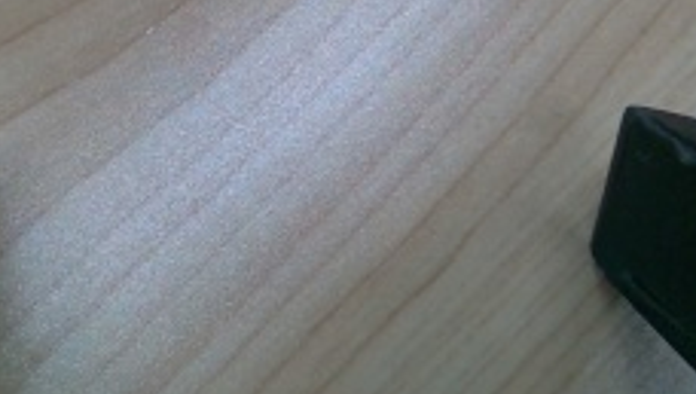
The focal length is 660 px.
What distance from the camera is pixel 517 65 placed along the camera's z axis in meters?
0.115

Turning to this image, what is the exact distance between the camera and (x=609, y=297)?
10.5 centimetres

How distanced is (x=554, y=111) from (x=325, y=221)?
42 millimetres

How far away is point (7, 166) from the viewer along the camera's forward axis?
9.4cm

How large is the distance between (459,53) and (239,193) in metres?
0.044

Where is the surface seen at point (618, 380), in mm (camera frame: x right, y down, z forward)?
(36, 25, 102)

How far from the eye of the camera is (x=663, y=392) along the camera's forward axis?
0.102 metres

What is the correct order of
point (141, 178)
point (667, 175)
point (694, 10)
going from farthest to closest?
point (694, 10)
point (141, 178)
point (667, 175)

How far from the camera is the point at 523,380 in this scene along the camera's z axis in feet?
0.326

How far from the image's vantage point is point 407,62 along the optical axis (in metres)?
0.111

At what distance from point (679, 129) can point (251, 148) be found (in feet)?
0.183

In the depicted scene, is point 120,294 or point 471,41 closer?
point 120,294

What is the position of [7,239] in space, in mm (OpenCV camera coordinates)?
(-50, 7, 91)

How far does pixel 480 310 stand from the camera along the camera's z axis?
3.98 inches

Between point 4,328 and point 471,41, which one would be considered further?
point 471,41

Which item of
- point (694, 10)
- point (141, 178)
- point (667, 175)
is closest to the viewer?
point (667, 175)

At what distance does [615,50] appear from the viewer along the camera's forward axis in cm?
11.9

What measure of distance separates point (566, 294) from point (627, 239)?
19 millimetres

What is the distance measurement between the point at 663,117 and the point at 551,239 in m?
0.031

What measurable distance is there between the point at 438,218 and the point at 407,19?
1.37 inches

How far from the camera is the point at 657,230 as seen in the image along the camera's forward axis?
0.078 meters

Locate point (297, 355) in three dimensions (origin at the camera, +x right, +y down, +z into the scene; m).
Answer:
(-0.007, 0.022, 0.094)
